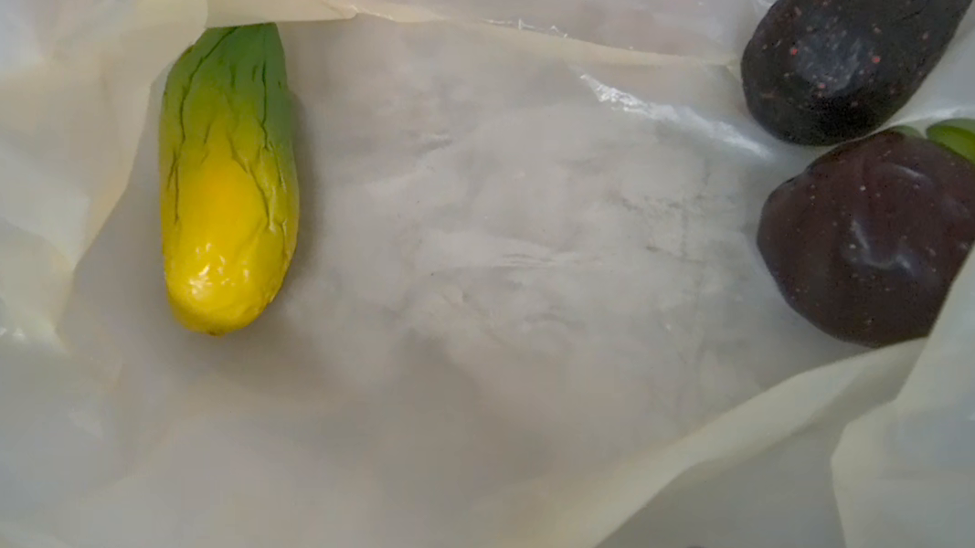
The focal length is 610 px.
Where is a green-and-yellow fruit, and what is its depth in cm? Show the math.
Location: (228, 180)
Edge pixels: (161, 182), (296, 177)
Span in the image = sqrt((296 - 161)^2 + (182 - 177)^2) = 135 px
Physical span: about 4.7 cm
Distance from the camera = focal length * physical span / span in the image = 610 * 4.7 / 135 = 21.2 cm
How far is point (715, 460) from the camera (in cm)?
19.7
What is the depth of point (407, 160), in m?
0.251
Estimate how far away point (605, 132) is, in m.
0.243
